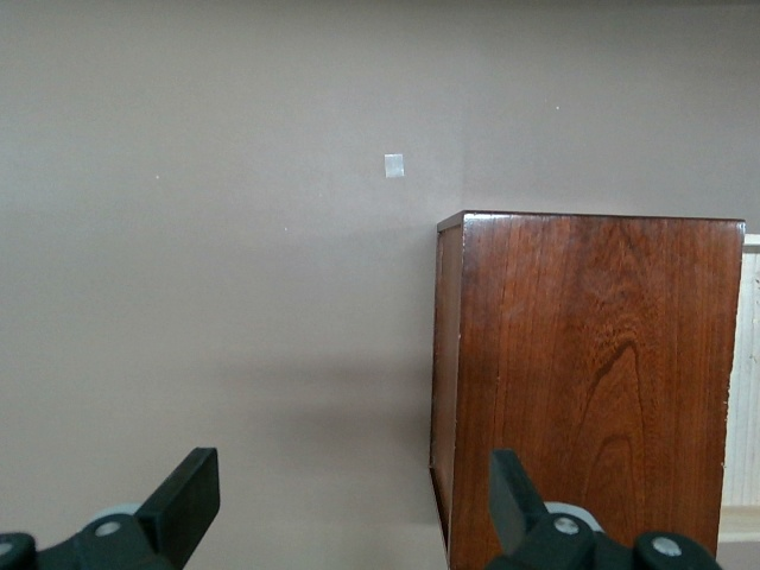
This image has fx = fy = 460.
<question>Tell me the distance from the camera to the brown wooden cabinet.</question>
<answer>418mm</answer>
